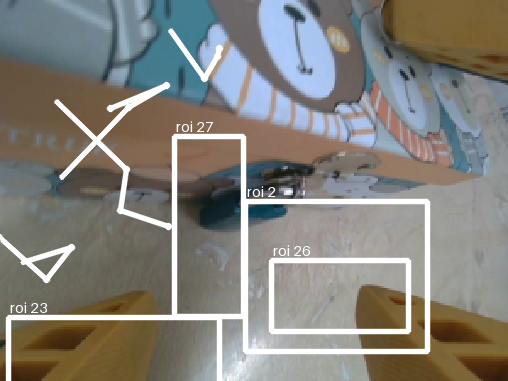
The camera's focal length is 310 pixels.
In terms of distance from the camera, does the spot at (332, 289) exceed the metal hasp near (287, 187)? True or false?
true

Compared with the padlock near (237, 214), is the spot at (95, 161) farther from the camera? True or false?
false

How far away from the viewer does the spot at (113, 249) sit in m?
0.102

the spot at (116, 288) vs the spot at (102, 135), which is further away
spot at (116, 288)

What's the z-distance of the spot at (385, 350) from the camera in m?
0.074

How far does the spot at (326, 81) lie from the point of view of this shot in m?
0.070

